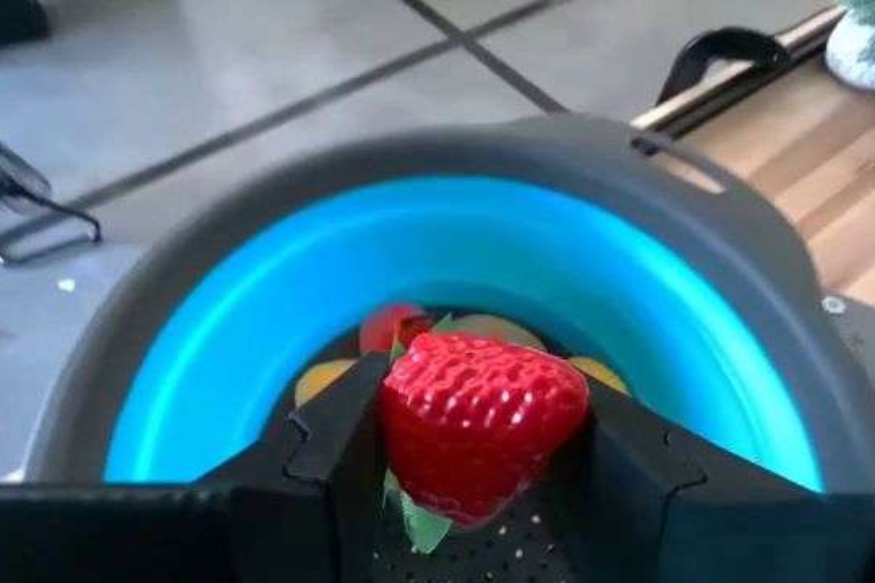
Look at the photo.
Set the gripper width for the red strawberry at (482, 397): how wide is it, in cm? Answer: 3.0 centimeters
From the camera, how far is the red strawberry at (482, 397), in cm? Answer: 8.0 centimeters
